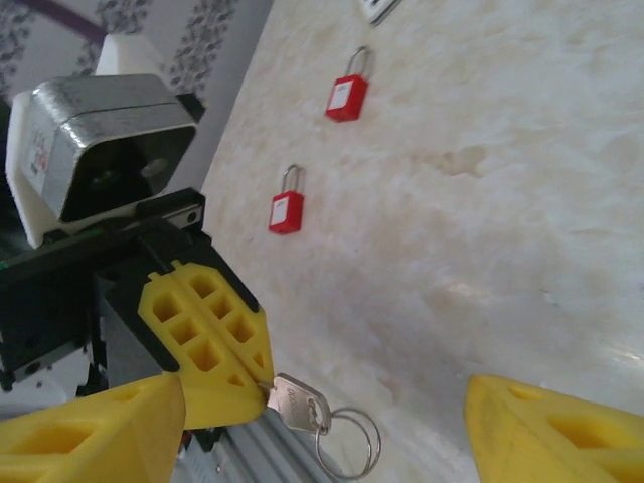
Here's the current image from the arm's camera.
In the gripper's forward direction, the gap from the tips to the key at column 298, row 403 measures 1.3 in.
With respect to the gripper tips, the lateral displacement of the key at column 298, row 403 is 0.4 in left.
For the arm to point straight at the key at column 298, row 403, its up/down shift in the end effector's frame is 1.5 in down.
